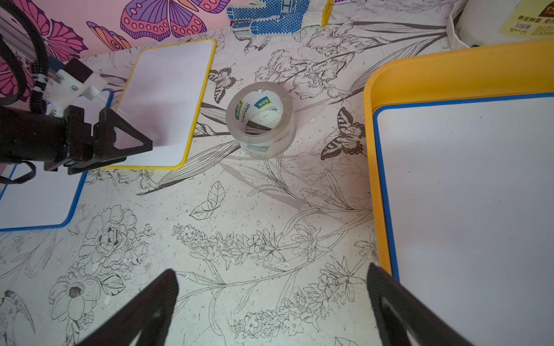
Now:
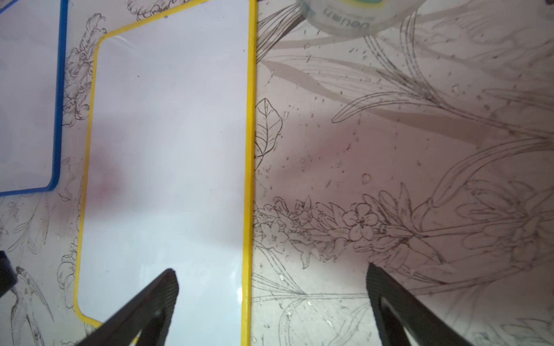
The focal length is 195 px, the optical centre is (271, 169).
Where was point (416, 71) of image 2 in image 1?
[281, 177]
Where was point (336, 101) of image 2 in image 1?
[250, 186]
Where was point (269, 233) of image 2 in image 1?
[211, 251]
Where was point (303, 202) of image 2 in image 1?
[230, 234]
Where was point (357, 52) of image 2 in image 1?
[260, 166]
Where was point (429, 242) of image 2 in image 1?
[280, 252]
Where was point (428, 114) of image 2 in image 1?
[284, 195]
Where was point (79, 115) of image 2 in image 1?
[100, 177]
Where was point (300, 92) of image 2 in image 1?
[234, 180]
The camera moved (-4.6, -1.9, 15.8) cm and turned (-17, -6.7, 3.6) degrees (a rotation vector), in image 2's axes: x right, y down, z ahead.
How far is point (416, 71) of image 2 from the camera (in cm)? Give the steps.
In image 1: (281, 177)
Lens distortion: small, but non-square pixels can throw off triangulation
Depth ≈ 12.3 cm
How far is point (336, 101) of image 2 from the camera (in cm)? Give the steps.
In image 1: (250, 186)
Lens distortion: small
With the camera's turn undone = (250, 186) rotated by (17, 6.7, -3.6) degrees = (272, 128)
Shift in x = 272 − 336 = -64 px
Pixels from centre = 272 − 271 = 1 px
Depth = (focal length × move right − pixels from centre × move ahead) ÷ shift = (195 × (-4.6) − 1 × 15.8) ÷ (-64) = (-897 − 15.8) ÷ (-64) = -912.8 ÷ (-64) = 14.3 cm
